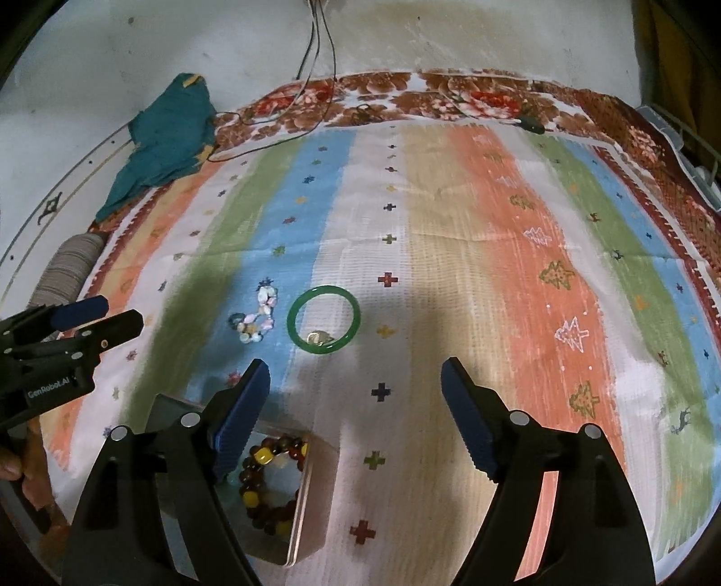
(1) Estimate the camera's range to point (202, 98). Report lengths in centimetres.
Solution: Roughly 71.9 centimetres.
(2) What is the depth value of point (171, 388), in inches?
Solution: Maybe 9.4 inches.
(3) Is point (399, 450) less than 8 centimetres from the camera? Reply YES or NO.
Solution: NO
